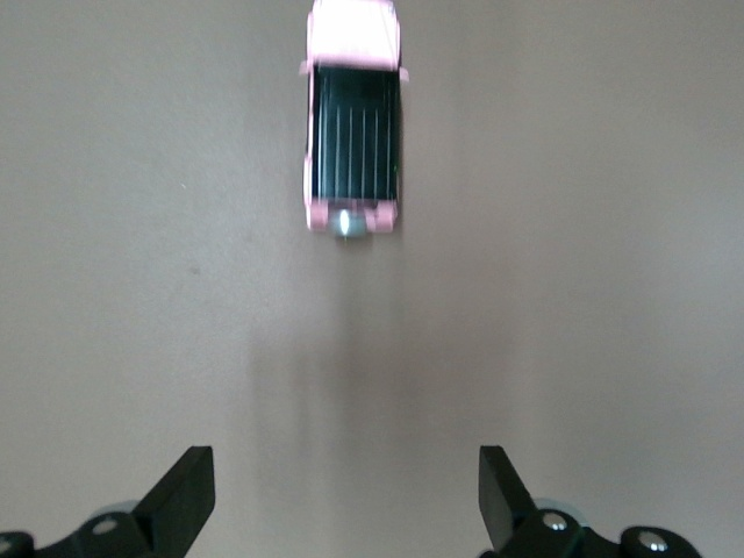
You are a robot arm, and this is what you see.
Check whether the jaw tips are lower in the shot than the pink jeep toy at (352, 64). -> Yes.
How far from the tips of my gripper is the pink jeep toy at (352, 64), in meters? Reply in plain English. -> The distance separating the pink jeep toy from the fingertips is 0.194 metres.
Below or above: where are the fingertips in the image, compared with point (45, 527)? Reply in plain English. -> The fingertips appear above point (45, 527) in the image.
